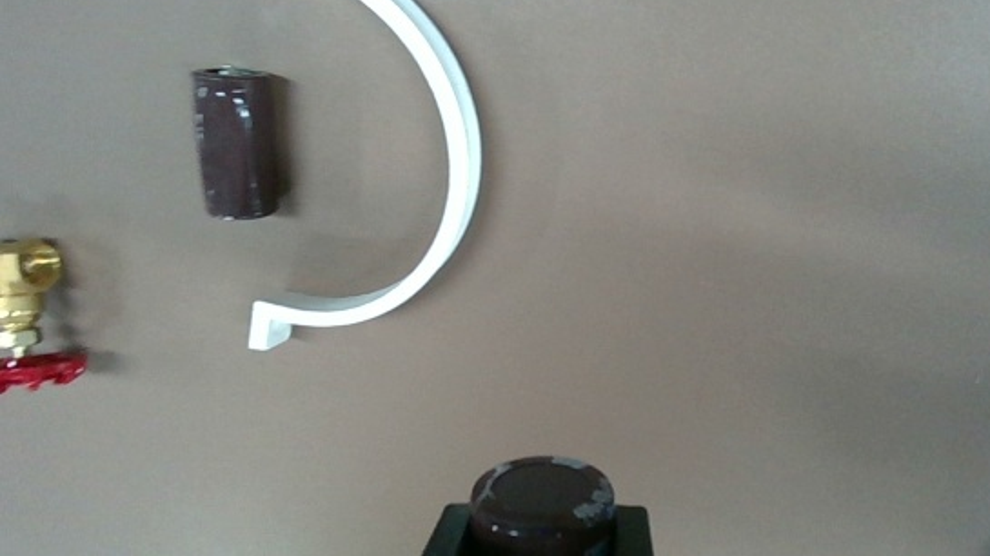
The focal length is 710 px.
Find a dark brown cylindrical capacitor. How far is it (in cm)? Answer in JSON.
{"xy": [231, 97], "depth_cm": 29.1}
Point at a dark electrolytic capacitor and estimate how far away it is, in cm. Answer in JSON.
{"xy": [542, 509], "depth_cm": 13.9}
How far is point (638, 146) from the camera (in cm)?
30.1
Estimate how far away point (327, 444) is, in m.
0.38
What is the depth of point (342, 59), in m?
0.30
